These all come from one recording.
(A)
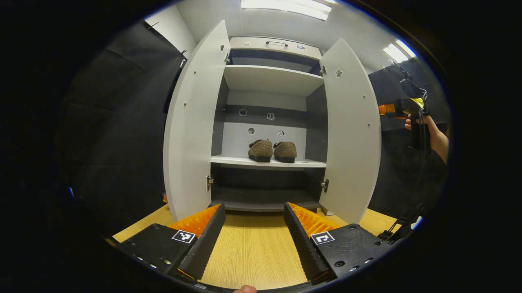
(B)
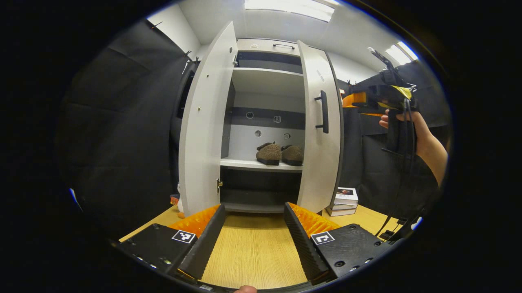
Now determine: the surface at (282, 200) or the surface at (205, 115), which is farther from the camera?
surface at (282, 200)
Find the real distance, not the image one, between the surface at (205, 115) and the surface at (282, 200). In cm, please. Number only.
53.6
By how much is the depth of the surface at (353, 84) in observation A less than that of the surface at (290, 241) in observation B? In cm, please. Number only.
10.1
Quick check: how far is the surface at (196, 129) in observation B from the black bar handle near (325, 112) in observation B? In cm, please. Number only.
35.9
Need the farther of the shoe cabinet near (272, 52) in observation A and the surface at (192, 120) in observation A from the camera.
shoe cabinet near (272, 52) in observation A
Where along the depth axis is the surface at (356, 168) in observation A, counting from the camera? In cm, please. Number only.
29.4
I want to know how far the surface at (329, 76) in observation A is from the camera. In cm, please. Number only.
42.0
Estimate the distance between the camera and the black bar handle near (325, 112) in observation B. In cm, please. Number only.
35.2
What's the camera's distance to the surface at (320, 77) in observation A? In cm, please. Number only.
46.5
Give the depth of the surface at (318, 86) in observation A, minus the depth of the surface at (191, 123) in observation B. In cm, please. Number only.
32.3
